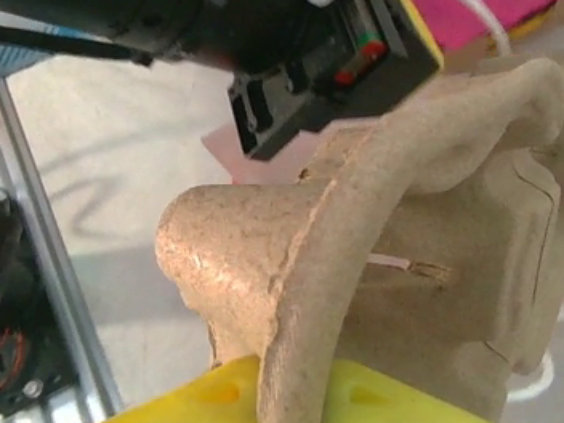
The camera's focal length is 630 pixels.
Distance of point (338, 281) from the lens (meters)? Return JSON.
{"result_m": 0.070}
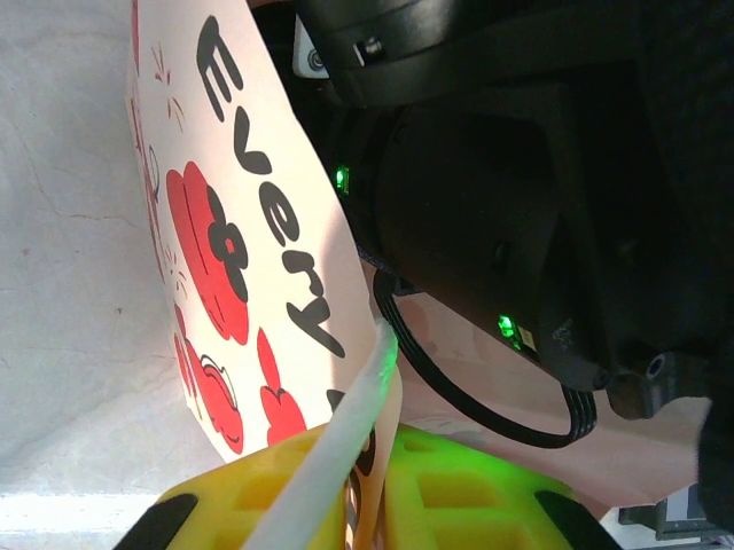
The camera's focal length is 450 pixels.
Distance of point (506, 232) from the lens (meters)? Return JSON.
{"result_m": 0.068}
